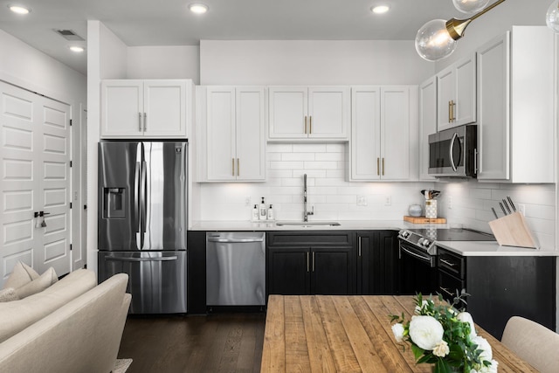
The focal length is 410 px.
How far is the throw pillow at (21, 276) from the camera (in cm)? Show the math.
Opposite edges: (20, 261), (3, 288)
True span ~ 17.8 cm
Span in the image = sqrt((20 - 3)**2 + (288 - 261)**2) = 32 px
Distance = focal length * true span / span in the image = 410 * 17.8 / 32 = 228.1 cm
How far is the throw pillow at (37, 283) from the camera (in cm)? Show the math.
Opposite edges: (18, 297), (56, 272)
True span ~ 23.6 cm
Span in the image = sqrt((56 - 18)**2 + (297 - 272)**2) = 45 px
Distance = focal length * true span / span in the image = 410 * 23.6 / 45 = 215.0 cm
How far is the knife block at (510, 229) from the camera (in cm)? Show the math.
Opposite edges: (516, 211), (532, 248)
True span ~ 29.3 cm
Span in the image = sqrt((532 - 516)**2 + (248 - 211)**2) = 40 px
Distance = focal length * true span / span in the image = 410 * 29.3 / 40 = 300.3 cm
